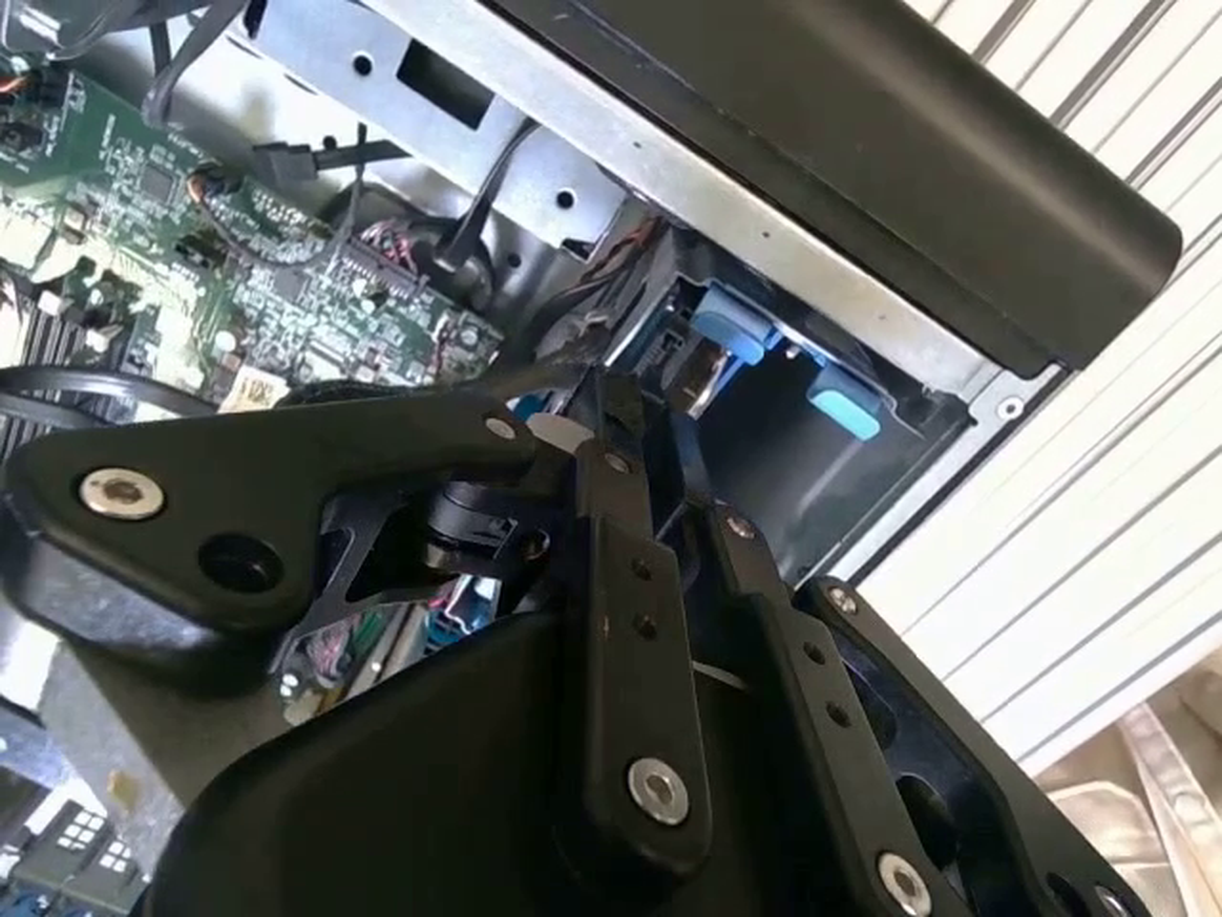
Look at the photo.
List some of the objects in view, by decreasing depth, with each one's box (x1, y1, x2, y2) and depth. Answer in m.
- black cable: [187, 124, 367, 269]; 0.294 m
- green circuit board: [0, 71, 498, 403]; 0.292 m
- black cable: [433, 118, 538, 271]; 0.218 m
- black cable: [0, 365, 216, 416]; 0.200 m
- black cable: [149, 21, 172, 75]; 0.172 m
- blue plastic latch: [808, 365, 882, 441]; 0.160 m
- blue plastic latch: [691, 287, 773, 365]; 0.156 m
- black cable: [141, 0, 248, 128]; 0.156 m

